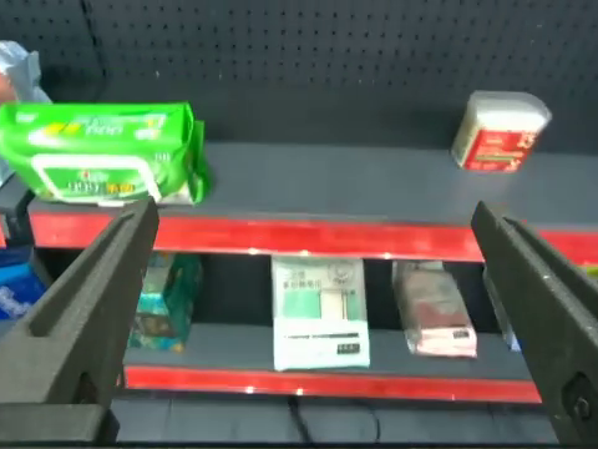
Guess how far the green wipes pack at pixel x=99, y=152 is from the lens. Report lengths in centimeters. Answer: 39.7 cm.
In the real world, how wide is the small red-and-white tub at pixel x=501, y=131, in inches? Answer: The small red-and-white tub at pixel x=501, y=131: about 3.4 in.
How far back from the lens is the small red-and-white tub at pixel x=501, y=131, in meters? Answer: Estimated at 0.474 m.
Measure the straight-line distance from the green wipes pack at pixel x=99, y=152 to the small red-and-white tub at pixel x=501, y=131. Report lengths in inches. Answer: Estimated: 17.3 in.
